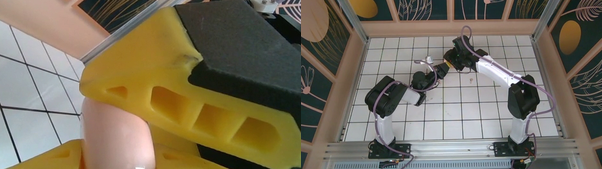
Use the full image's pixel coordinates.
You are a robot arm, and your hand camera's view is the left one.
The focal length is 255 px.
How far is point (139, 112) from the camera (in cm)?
7.4
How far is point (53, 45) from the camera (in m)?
0.643
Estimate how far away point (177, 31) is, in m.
0.072
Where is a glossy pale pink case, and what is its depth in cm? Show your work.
Location: (118, 154)
Opposite edges: (83, 156), (154, 156)
Apparent size = 154 - 83 = 71 px
Physical size ≈ 2.0 cm
Distance = focal length · physical size / apparent size = 255 · 2.0 / 71 = 7.2 cm
